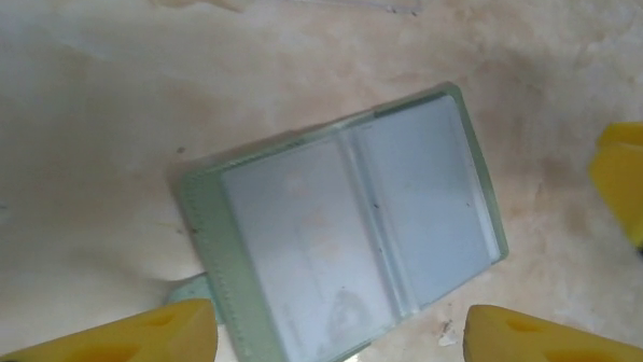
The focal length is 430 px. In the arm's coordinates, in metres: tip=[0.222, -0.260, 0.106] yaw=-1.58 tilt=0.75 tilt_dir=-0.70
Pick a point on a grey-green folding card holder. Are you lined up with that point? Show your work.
Grey-green folding card holder: at (331, 232)
Where the gripper would land if lowered vertically: (228, 272)
Error right in the picture ≈ 0.046 m
Error up in the picture ≈ 0.015 m
Picture right, in the arm's axes = (cos(yaw), sin(yaw)) = (cos(-1.58), sin(-1.58)) = (-0.009, -1.000)
Picture up, in the arm's axes = (-sin(yaw), cos(yaw)) = (1.000, -0.009)
Move = error right × picture right + error up × picture up = 0.046 × (-0.009, -1.000) + 0.015 × (1.000, -0.009) = (0.015, -0.046) m
Target = tip + move = (0.222, -0.260) + (0.015, -0.046) = (0.237, -0.306) m
Length of the move = √(0.015² + (-0.046)²) = 0.048 m
Lined up (within 0.02 m)? 0.048 ≥ 0.02, so no
